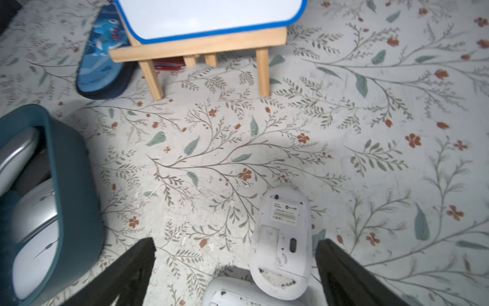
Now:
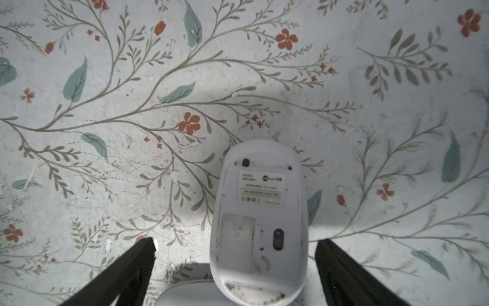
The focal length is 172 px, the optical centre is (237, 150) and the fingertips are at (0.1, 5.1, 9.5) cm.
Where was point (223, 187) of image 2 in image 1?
[263, 209]
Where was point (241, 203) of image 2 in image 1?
[272, 219]
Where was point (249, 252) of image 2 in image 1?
[274, 250]
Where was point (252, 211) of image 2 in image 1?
[278, 224]
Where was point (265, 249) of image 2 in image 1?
[284, 249]
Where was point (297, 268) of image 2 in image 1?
[304, 266]
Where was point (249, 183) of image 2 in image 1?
[277, 209]
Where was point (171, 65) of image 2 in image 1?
[240, 143]
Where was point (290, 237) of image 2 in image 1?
[300, 245]
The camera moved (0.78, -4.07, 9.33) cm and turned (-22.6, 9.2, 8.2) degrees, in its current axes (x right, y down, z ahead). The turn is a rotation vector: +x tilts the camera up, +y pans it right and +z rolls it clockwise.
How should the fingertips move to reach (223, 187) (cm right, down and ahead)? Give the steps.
In image 1: (263, 209)
Lens distortion: small, but non-square pixels can throw off triangulation
Estimated depth ≈ 10.6 cm
Right of the camera ≈ -0.8 cm
Down from the camera ≈ 2.1 cm
From the fingertips = (right, down, depth) − fingertips = (-0.8, 2.1, 10.6) − (0.1, 5.1, 9.5) = (-0.9, -3.0, 1.1) cm
Is that point where the fingertips would close? no
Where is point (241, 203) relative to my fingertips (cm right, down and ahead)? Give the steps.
In image 1: (272, 219)
Lens distortion: small
Without the rotation = (272, 219) rotated by (22.6, -9.2, -8.2) degrees = (246, 144)
Shift in y = 144 − 203 = -59 px
Pixels from centre = 144 − 150 = -6 px
Depth = (focal length × move down − pixels from centre × move ahead) / shift = (172 × (-4.07) − (-6) × 9.33) / (-59) = (-700.04 − (-55.98)) / (-59) = -644.06 / (-59) = 10.9 cm
Right of the camera ≈ 0.3 cm
Down from the camera ≈ 3.1 cm
From the fingertips = (right, down, depth) − fingertips = (0.3, 3.1, 10.9) − (0.1, 5.1, 9.5) = (0.2, -2.0, 1.4) cm
Is that point where the fingertips would close? no
